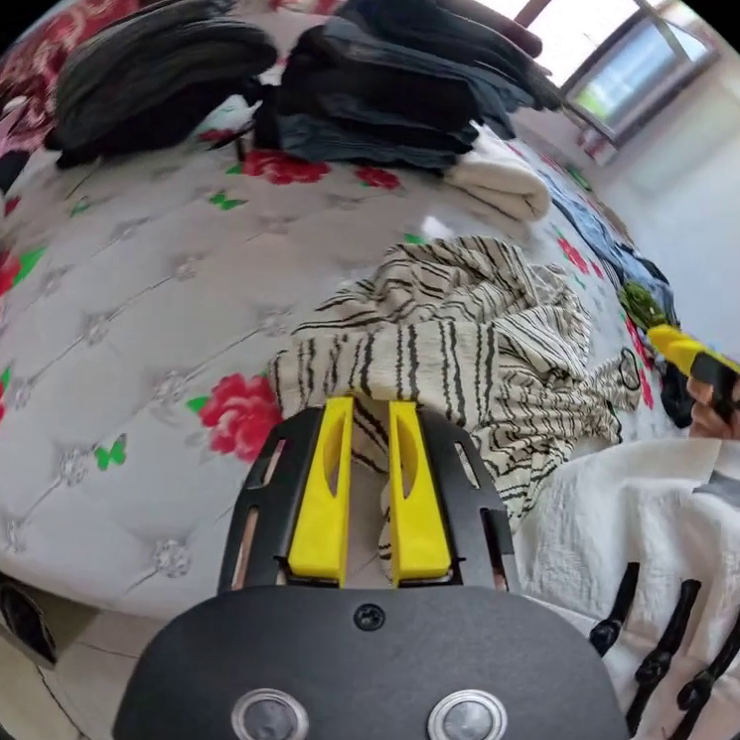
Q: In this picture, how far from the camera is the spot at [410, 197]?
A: The spot at [410, 197] is at a depth of 45.9 centimetres.
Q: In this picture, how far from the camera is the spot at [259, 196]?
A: The spot at [259, 196] is at a depth of 34.9 centimetres.
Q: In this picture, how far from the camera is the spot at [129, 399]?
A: The spot at [129, 399] is at a depth of 20.2 centimetres.
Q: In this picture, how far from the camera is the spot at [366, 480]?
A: The spot at [366, 480] is at a depth of 23.6 centimetres.
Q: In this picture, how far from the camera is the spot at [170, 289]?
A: The spot at [170, 289] is at a depth of 25.5 centimetres.
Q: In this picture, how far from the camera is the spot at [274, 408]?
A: The spot at [274, 408] is at a depth of 24.5 centimetres.
